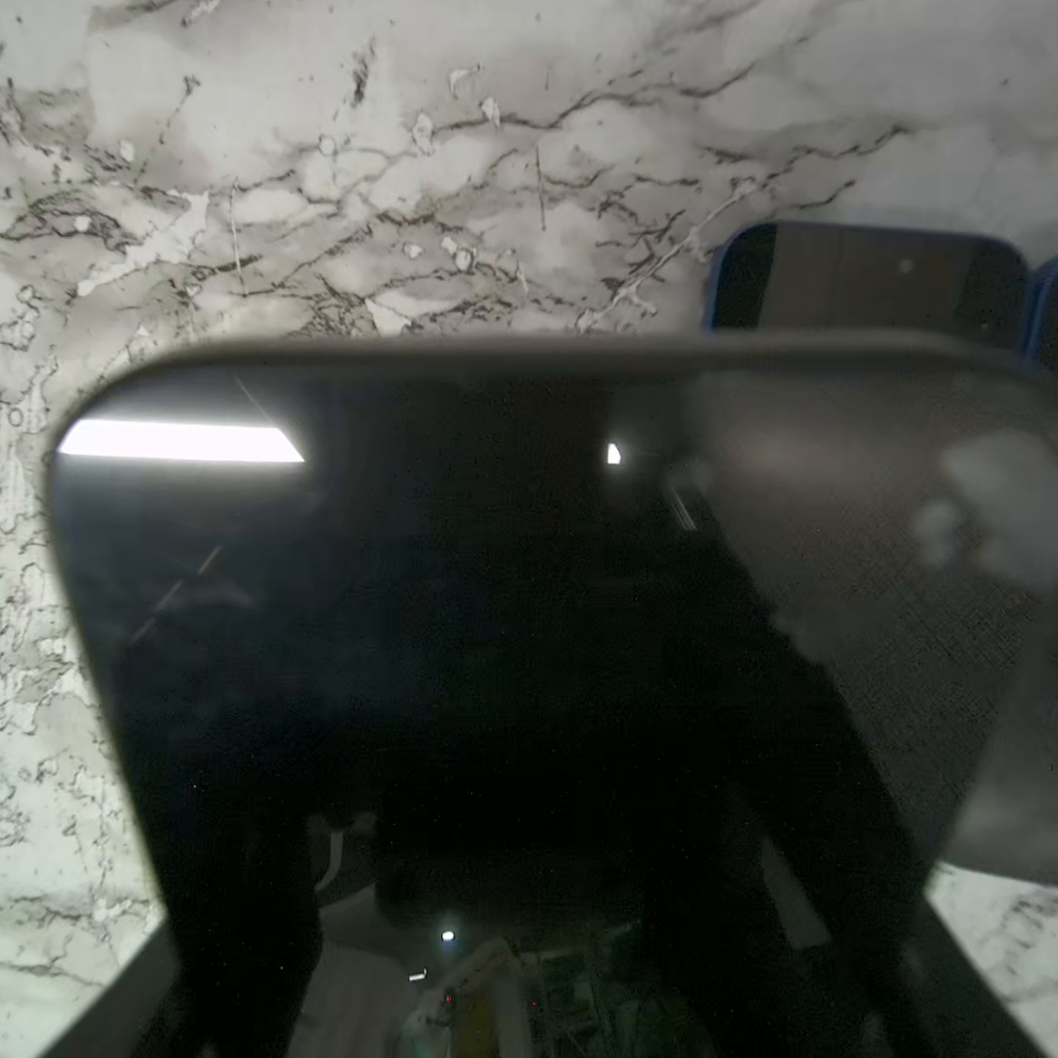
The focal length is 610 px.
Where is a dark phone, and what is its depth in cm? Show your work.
Pixel: (798, 273)
Opposite edges: (714, 274), (1025, 293)
Size in pixels = √((1025 − 714)² + (293 − 274)²) = 312 px
Actual size ≈ 7.0 cm
Depth = focal length × actual size / size in pixels = 610 × 7.0 / 312 = 13.7 cm
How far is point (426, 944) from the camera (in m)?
0.061
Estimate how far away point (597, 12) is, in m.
0.155
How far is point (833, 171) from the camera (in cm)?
15.2
